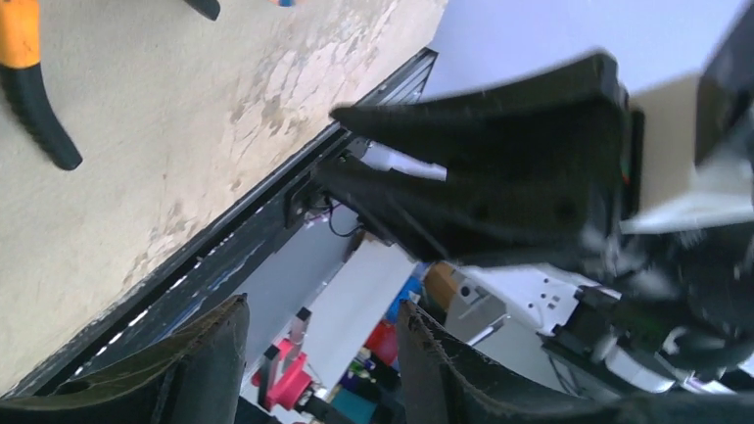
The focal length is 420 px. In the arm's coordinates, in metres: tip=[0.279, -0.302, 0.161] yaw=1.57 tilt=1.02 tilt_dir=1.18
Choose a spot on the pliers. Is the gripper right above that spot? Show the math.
Pliers: pixel (14, 40)
Spot straight below the gripper: (49, 121)
Error right in the image ≈ 0.011 m (as if seen from straight overhead; perspective puts the point's pixel left of the landing spot)
Error up in the image ≈ 0.035 m
Image right, in the arm's axes = (cos(yaw), sin(yaw)) = (cos(1.57), sin(1.57)) = (0.001, 1.000)
Image up, in the arm's axes = (-sin(yaw), cos(yaw)) = (-1.000, 0.001)
Move = error right × image right + error up × image up = 0.011 × (0.001, 1.000) + 0.035 × (-1.000, 0.001) = (-0.035, 0.011) m
Target = tip + move = (0.279, -0.302) + (-0.035, 0.011) = (0.244, -0.291) m
Length of the move = √((-0.035)² + 0.011²) = 0.037 m
Lined up (within 0.02 m)? 0.037 ≥ 0.02, so no
